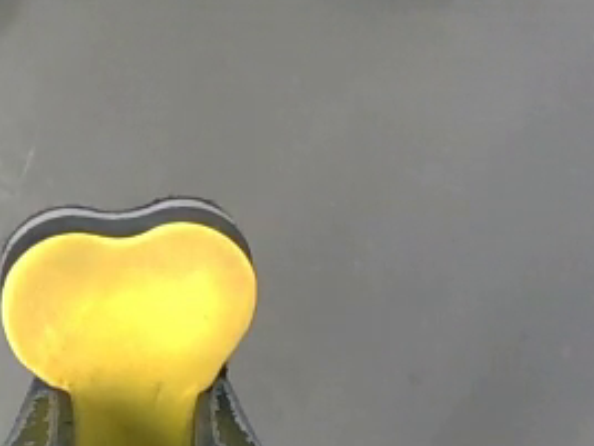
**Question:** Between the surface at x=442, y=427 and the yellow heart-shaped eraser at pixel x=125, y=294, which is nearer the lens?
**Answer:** The yellow heart-shaped eraser at pixel x=125, y=294.

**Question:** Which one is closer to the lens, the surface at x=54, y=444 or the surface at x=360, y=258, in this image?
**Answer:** The surface at x=54, y=444.

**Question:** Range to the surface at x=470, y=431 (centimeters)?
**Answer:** 27.4 cm.

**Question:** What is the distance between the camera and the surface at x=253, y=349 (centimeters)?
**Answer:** 27.8 cm.

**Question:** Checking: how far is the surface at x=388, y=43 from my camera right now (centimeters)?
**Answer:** 29.1 cm.

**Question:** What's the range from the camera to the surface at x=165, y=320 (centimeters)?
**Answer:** 12.5 cm.

